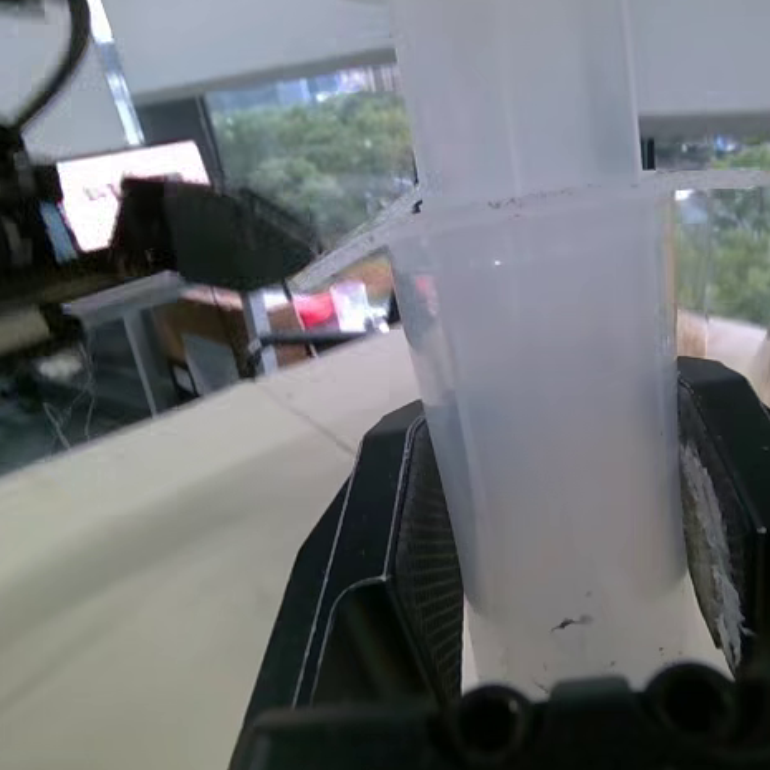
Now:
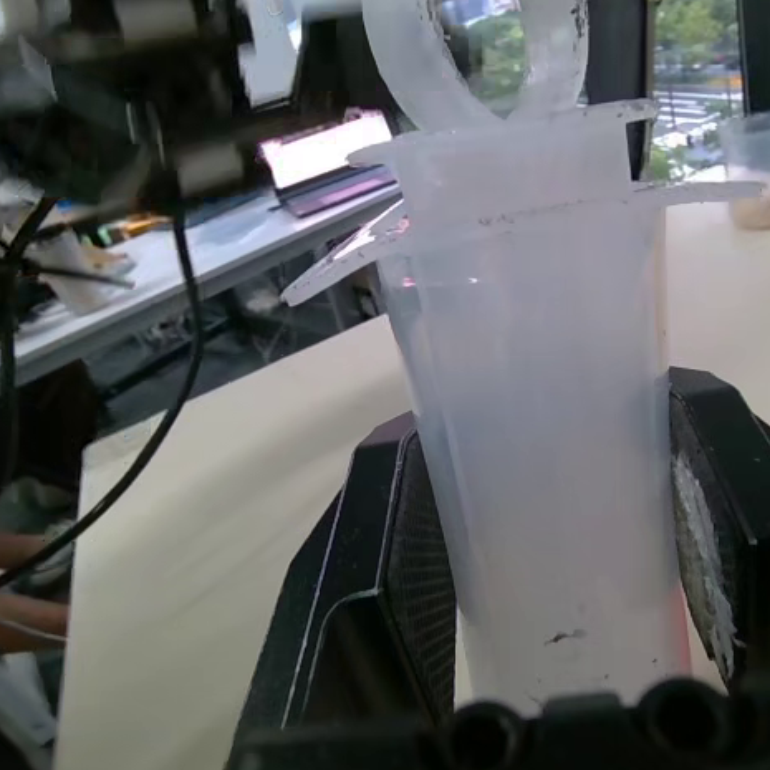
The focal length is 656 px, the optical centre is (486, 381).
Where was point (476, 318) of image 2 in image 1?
moved
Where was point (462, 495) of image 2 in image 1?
moved
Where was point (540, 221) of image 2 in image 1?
moved
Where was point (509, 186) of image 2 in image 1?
moved
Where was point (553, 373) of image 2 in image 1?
moved
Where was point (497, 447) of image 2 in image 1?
moved
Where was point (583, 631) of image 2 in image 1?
moved
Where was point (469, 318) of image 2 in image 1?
moved
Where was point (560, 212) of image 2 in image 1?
moved
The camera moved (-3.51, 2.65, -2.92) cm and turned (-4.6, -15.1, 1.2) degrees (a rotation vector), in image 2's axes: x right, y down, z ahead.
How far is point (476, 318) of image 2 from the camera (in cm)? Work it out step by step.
Same point in image 1: it moved, so can't triangulate
Estimated depth ≈ 7.3 cm
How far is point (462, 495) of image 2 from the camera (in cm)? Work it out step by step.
Same point in image 1: it moved, so can't triangulate
Estimated depth ≈ 8.1 cm
